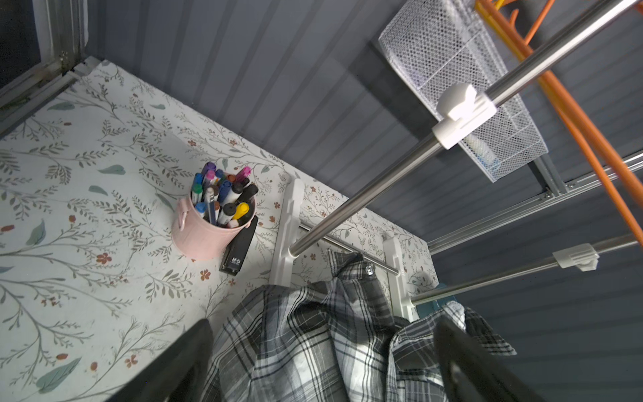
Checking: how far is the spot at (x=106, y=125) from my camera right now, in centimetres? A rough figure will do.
38 centimetres
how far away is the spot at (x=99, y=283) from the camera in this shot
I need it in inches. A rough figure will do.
11 inches
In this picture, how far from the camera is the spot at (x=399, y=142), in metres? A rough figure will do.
0.59 metres
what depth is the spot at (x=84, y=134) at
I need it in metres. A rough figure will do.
0.35 metres
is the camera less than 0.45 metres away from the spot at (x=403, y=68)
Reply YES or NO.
YES
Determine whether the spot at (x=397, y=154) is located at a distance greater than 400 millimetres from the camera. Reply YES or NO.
YES
